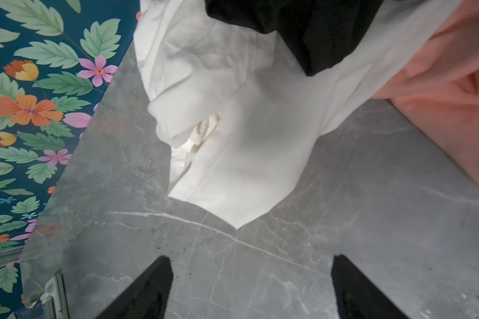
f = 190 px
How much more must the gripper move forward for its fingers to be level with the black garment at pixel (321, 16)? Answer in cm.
5.6 centimetres forward.

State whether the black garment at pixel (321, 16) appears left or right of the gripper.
Going by the photo, right.

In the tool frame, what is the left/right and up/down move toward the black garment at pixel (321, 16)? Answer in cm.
Go 3.8 centimetres right and 10.1 centimetres up.

